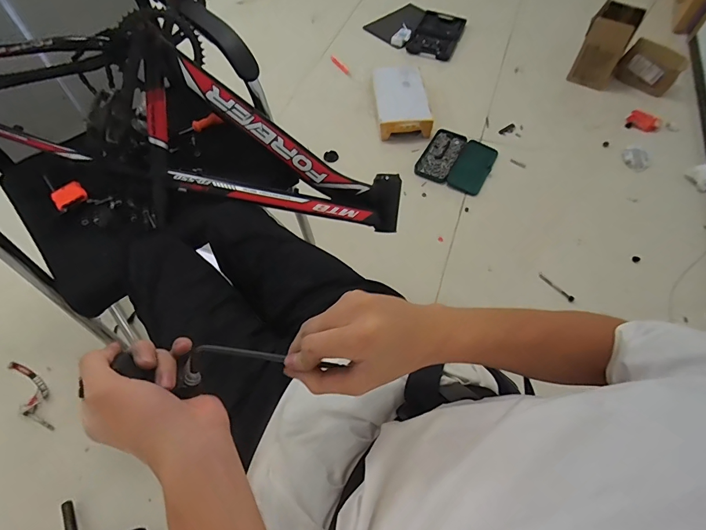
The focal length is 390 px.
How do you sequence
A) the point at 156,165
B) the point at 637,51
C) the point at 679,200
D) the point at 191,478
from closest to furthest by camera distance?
the point at 191,478, the point at 156,165, the point at 679,200, the point at 637,51

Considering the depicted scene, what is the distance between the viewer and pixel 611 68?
1.507 meters

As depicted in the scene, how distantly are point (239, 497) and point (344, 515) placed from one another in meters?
0.087

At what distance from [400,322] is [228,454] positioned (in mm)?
160

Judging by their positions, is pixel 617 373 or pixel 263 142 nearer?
pixel 617 373

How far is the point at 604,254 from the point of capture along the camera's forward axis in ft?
4.049

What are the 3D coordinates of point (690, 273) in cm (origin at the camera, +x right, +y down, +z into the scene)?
(99.2, 2.5, 114.9)

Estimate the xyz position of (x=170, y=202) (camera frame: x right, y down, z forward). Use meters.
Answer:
(-0.339, -0.116, 0.724)

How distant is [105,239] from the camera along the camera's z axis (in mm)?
701

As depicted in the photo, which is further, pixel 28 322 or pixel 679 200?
pixel 679 200

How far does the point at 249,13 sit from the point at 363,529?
2.722 meters

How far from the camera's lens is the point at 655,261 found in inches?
46.57

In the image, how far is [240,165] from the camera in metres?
1.202

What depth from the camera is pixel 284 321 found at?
21.45 inches

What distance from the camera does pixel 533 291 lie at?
1.158 meters

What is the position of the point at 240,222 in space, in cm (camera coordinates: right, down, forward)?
(-19.7, -7.4, 68.6)

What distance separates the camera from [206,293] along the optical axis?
583 millimetres

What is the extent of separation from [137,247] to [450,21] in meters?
1.765

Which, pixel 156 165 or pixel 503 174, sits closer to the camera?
pixel 156 165

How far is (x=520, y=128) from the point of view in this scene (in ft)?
4.790

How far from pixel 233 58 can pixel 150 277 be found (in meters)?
0.421

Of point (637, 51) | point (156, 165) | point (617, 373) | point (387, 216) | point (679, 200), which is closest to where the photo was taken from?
point (617, 373)

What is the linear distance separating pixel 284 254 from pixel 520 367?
0.355 metres
